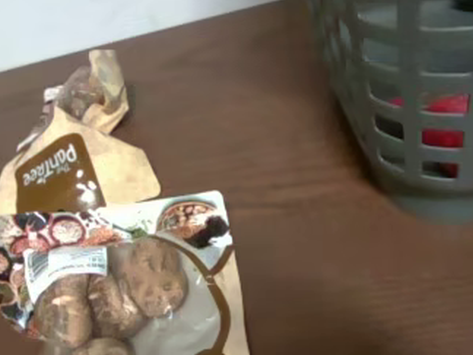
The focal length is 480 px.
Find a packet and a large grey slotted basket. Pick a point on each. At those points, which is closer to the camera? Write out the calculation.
Packet: at (118, 289), depth ≈ 25.8 cm
Large grey slotted basket: at (410, 48), depth ≈ 19.8 cm
Comparison: 19.8 < 25.8
Answer: large grey slotted basket
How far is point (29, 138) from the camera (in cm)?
47.2
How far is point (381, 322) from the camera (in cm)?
24.9
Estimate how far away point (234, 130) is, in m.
0.412
